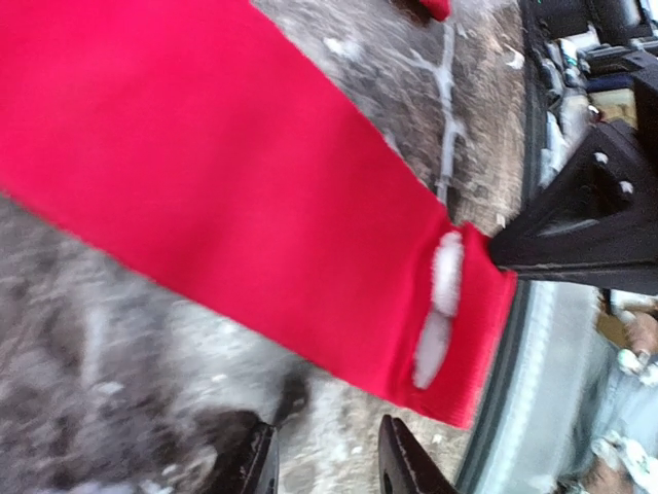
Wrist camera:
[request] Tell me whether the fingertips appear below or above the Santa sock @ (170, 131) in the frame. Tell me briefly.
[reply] In the frame, the fingertips are below the Santa sock @ (170, 131).
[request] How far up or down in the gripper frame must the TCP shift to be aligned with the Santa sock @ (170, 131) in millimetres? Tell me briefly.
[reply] Roughly 79 mm up.
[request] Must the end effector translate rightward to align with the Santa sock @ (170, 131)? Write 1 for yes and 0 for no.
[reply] 0
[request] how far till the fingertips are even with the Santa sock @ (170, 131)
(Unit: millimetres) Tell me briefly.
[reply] Looks like 19 mm.
